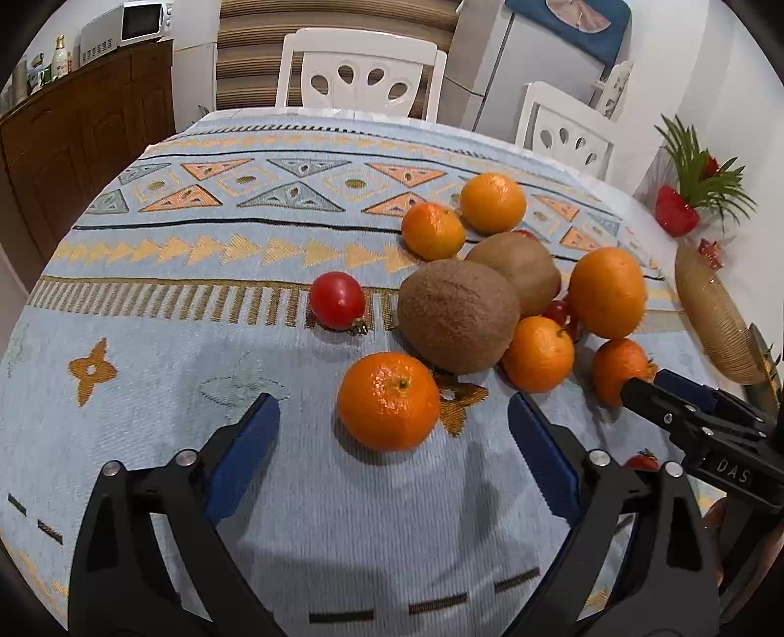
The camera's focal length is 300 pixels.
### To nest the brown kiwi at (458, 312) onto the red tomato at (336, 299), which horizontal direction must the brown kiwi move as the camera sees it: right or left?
left

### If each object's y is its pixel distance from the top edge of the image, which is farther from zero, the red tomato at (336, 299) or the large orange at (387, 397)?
the large orange

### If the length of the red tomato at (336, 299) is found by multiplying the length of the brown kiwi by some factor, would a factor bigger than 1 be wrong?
yes

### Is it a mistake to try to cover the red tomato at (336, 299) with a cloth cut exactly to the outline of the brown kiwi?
no

